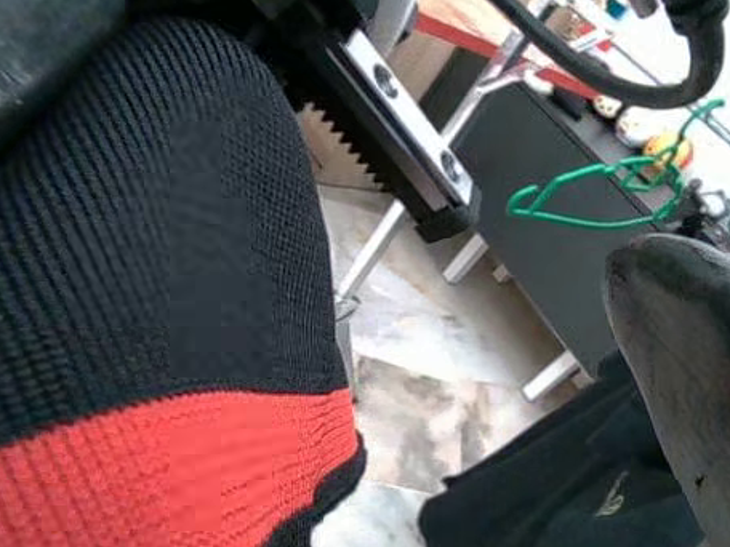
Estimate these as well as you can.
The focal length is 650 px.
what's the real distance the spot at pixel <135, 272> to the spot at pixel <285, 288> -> 2.8 centimeters.
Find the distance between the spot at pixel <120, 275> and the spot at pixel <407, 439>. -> 116.5 centimeters.
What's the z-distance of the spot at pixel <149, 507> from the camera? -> 6.3 centimeters.
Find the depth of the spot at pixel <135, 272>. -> 6.6 centimeters.
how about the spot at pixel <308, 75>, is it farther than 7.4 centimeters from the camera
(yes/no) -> Yes.
